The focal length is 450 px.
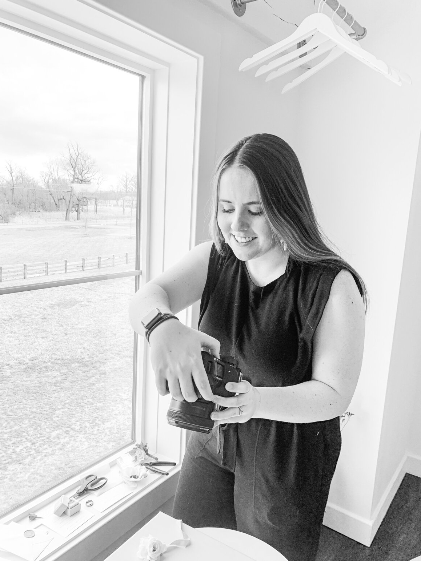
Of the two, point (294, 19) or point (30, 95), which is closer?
point (30, 95)

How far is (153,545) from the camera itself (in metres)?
0.90

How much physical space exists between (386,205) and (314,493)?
117 centimetres

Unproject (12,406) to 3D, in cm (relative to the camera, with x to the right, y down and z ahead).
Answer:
(-59, 37, 131)

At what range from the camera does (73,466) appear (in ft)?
5.05

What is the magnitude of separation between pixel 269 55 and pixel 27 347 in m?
1.11

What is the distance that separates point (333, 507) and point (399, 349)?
2.56 feet

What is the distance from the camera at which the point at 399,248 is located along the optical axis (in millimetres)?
1785

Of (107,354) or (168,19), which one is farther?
(107,354)

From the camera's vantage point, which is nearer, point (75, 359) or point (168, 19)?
point (168, 19)

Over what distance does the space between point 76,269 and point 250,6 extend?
42.7 inches

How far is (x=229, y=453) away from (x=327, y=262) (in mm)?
557

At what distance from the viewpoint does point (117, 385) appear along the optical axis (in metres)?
1.68

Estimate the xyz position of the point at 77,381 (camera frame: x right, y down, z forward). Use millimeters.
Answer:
(-453, 345, 1512)

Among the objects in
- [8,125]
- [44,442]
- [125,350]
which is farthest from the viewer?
[125,350]

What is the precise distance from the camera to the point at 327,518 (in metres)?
2.04

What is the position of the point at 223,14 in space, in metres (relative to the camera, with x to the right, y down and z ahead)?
(0.04, -0.87, 1.46)

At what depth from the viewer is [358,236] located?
74.7 inches

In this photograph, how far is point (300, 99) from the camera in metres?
2.00

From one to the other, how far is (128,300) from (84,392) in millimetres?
360

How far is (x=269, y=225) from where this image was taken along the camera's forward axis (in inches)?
39.7

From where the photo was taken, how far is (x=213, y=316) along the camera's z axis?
3.86 ft

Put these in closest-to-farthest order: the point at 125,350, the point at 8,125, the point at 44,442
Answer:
1. the point at 8,125
2. the point at 44,442
3. the point at 125,350
